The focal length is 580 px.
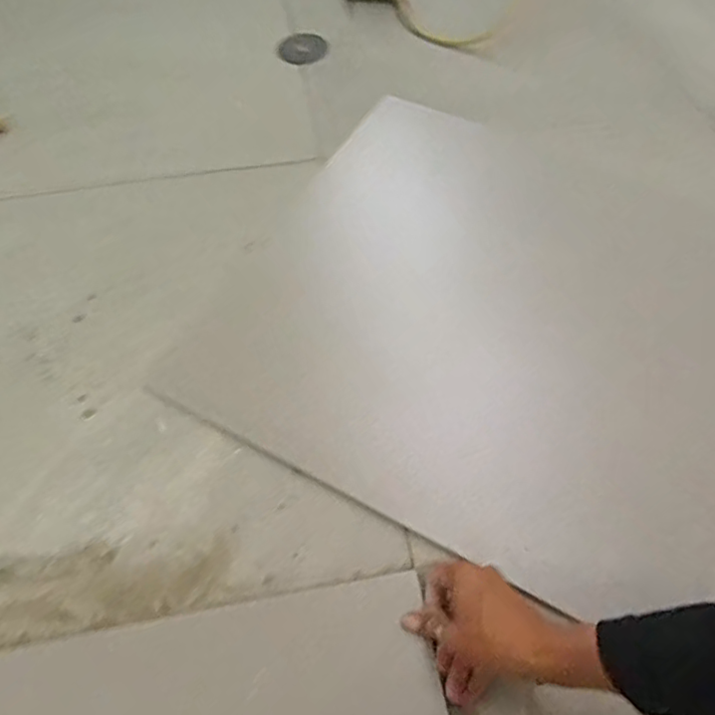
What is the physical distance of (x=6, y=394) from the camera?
657 millimetres

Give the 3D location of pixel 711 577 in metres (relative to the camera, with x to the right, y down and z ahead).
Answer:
(0.349, 0.216, 0.572)

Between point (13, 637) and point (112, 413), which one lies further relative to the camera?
point (112, 413)

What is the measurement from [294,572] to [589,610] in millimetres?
298

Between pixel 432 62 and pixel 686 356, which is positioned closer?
pixel 686 356

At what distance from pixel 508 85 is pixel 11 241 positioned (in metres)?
0.803

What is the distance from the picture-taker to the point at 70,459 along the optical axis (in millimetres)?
618

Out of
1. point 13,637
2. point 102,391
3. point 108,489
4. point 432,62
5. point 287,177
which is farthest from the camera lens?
point 432,62

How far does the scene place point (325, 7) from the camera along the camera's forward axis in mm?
1045

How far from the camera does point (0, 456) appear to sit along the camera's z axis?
621 mm

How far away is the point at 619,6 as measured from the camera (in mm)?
1036

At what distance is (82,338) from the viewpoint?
2.275 ft

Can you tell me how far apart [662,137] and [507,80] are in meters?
0.268

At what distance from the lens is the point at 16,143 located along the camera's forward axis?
2.881 feet

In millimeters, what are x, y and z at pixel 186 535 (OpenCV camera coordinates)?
(-169, 176, 575)

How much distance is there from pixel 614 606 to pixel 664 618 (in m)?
0.196

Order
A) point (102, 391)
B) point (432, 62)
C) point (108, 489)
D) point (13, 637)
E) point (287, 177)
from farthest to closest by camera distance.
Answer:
point (432, 62), point (287, 177), point (102, 391), point (108, 489), point (13, 637)

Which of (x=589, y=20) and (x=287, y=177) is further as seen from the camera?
(x=589, y=20)

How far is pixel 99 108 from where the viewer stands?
3.153 ft

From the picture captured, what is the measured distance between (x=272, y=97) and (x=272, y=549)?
74.1cm

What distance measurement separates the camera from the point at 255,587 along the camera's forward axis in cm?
55.3

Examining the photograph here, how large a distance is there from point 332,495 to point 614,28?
98.5 centimetres

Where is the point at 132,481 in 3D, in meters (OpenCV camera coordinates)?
(-0.234, 0.129, 0.604)
